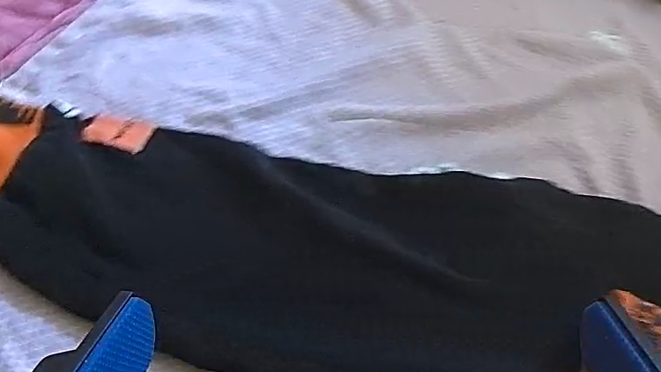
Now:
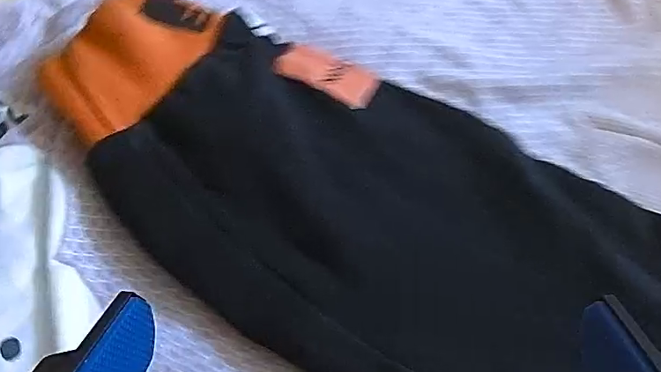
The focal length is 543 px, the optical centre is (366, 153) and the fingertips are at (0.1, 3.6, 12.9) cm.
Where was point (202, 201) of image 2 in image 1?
[38, 235]
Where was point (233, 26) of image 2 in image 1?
[51, 115]
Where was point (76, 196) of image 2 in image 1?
out of view
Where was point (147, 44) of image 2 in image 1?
out of view
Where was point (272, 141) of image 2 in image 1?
[79, 187]
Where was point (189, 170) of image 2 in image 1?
[29, 217]
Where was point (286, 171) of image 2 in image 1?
[88, 205]
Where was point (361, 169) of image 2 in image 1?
[140, 194]
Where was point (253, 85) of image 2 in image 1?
[65, 152]
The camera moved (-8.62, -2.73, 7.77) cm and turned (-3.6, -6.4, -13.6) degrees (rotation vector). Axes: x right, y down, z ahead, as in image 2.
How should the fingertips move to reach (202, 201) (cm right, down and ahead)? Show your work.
Same point in image 1: (38, 235)
Lens distortion: too large to triangulate
Depth by eye ≈ 17.7 cm
Right of the camera ≈ -5.6 cm
Down from the camera ≈ 1.6 cm
Offset = (right, down, depth) - fingertips = (-5.6, 1.6, 17.7) - (0.1, 3.6, 12.9) = (-5.7, -2.0, 4.8) cm
Between the fingers? no
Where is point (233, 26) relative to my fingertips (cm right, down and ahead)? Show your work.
Same point in image 1: (51, 115)
Lens distortion: too large to triangulate
Depth by eye ≈ 22.3 cm
Right of the camera ≈ -5.7 cm
Down from the camera ≈ -5.4 cm
Offset = (right, down, depth) - fingertips = (-5.7, -5.4, 22.3) - (0.1, 3.6, 12.9) = (-5.8, -9.0, 9.4) cm
Between the fingers? no
